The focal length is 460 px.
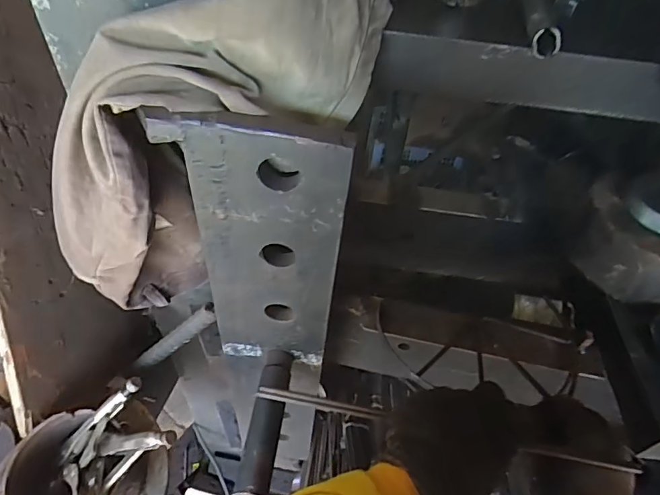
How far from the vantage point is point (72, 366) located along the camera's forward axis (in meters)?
0.54

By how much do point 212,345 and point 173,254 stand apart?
142 millimetres

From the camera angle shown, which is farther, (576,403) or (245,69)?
(576,403)

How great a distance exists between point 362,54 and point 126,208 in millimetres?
212

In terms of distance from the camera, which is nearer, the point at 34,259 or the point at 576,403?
the point at 576,403

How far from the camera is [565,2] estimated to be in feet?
1.17

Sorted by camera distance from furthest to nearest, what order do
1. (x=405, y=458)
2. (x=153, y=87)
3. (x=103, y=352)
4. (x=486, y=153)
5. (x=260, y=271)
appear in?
(x=486, y=153) > (x=103, y=352) > (x=260, y=271) > (x=405, y=458) > (x=153, y=87)

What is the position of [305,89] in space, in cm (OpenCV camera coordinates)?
(-1.8, -11.6, 33.9)

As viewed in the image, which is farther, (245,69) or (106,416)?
(106,416)

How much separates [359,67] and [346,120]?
4.0cm

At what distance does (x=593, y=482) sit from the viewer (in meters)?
0.40

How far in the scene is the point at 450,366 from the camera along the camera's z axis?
2.159ft

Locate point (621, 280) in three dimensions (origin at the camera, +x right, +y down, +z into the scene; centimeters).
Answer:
(32.7, 3.7, 51.5)

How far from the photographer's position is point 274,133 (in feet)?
1.04

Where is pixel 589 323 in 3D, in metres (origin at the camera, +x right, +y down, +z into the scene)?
(0.328, 0.097, 0.582)

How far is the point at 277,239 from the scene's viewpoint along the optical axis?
0.40 metres

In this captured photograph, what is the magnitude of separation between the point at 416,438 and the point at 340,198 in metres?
0.21

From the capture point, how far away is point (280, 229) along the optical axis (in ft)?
1.27

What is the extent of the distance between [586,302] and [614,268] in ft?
0.27

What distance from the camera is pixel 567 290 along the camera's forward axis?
0.63m

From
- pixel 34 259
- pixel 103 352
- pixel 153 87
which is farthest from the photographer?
pixel 103 352

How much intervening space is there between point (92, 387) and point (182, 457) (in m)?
0.83

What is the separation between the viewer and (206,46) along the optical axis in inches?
12.77
